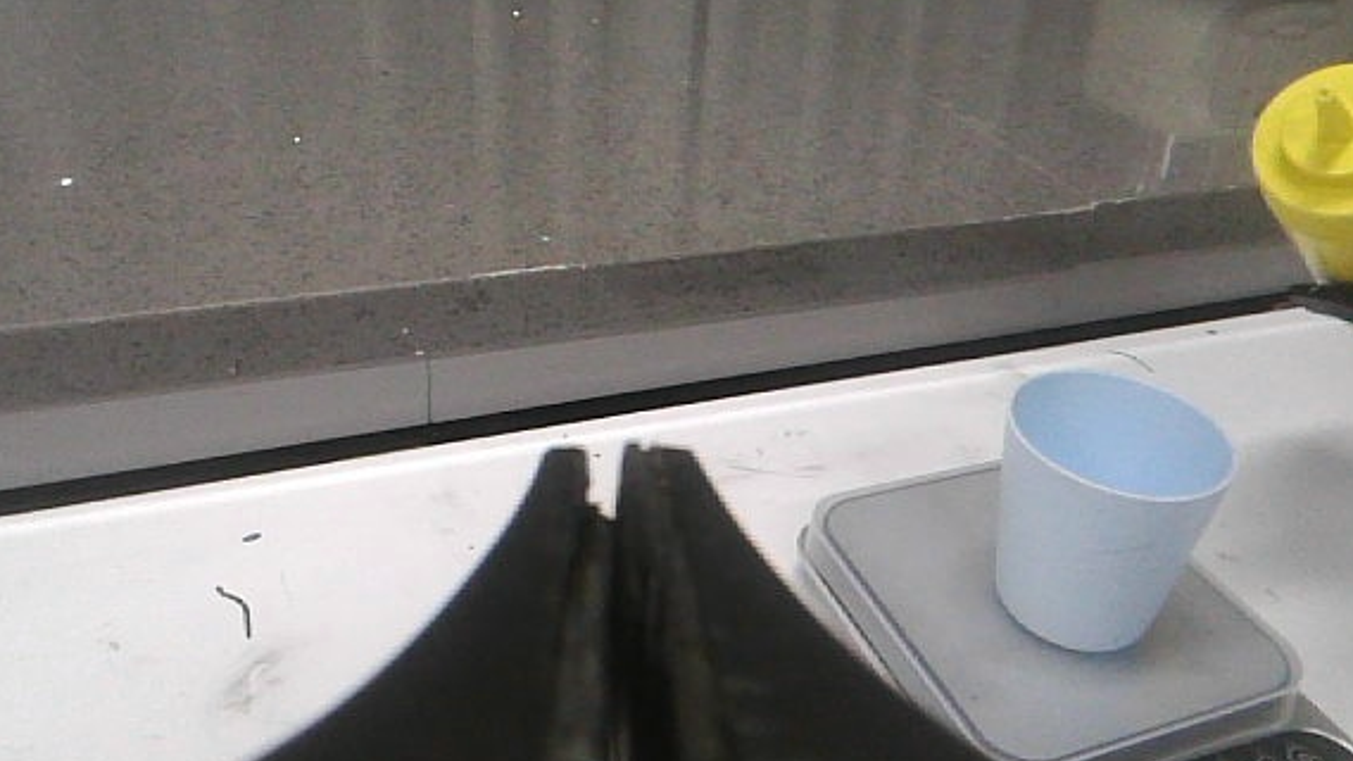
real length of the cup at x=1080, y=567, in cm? 10.3 cm
